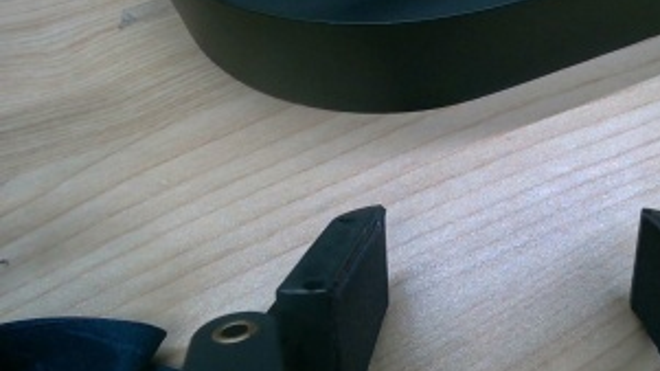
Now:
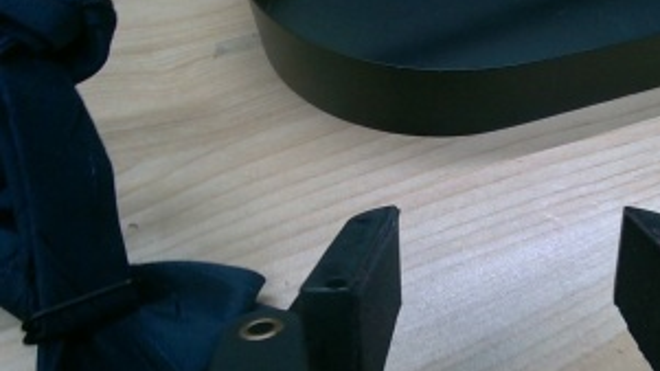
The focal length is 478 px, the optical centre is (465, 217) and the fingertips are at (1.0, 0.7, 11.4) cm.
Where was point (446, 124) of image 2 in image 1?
[412, 94]
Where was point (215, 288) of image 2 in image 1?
[91, 354]
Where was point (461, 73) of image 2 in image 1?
[428, 24]
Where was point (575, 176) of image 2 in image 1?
[583, 153]
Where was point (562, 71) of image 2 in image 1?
[558, 12]
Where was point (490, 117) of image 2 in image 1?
[468, 81]
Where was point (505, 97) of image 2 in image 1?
[484, 54]
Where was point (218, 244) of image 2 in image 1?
[113, 281]
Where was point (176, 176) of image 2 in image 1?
[63, 190]
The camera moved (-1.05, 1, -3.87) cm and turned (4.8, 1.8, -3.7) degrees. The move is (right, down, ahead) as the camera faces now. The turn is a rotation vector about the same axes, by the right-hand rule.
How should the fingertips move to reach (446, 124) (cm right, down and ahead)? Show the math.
In image 1: (412, 94)
Lens distortion: small
Without the rotation = (412, 94) rotated by (-4.8, -1.8, 3.7) degrees = (405, 132)
Parallax in x = 405 - 446 = -41 px
Pixels from centre = 405 - 465 = -60 px
Depth = (focal length * move right - pixels from centre * move ahead) / parallax = (478 * (-1.05) - (-60) * (-3.87)) / (-41) = (-501.9 - 232.2) / (-41) = -734.1 / (-41) = 17.9 cm
Right of the camera = (x - centre x) * depth / focal length = (446 - 465) * 17.9 / 478 = -0.7 cm
Down from the camera = (y - centre y) * depth / focal length = (124 - 217) * 17.9 / 478 = -3.5 cm
Offset = (right, down, depth) - fingertips = (-0.7, -3.5, 17.9) - (1.0, 0.7, 11.4) = (-1.7, -4.2, 6.5) cm
Between the fingers? no
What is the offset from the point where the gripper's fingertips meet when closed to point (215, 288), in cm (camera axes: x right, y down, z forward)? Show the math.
In image 1: (91, 354)
Lens distortion: small
Without the rotation = (91, 354) rotated by (-4.8, -1.8, 3.7) degrees = (46, 376)
Parallax in x = 46 - 215 = -169 px
Pixels from centre = 46 - 465 = -419 px
Depth = (focal length * move right - pixels from centre * move ahead) / parallax = (478 * (-1.05) - (-419) * (-3.87)) / (-169) = (-501.9 - 1621.53) / (-169) = -2123.43 / (-169) = 12.6 cm
Right of the camera = (x - centre x) * depth / focal length = (215 - 465) * 12.6 / 478 = -6.6 cm
Down from the camera = (y - centre y) * depth / focal length = (288 - 217) * 12.6 / 478 = 1.9 cm
Offset = (right, down, depth) - fingertips = (-6.6, 1.9, 12.6) - (1.0, 0.7, 11.4) = (-7.6, 1.2, 1.2) cm
Between the fingers? no
